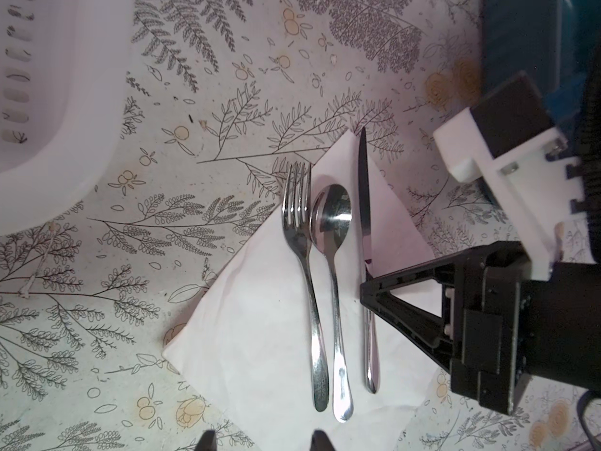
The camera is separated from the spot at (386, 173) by 0.274 metres.
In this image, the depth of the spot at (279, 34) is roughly 0.235 metres.
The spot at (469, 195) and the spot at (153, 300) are 0.287 metres apart.
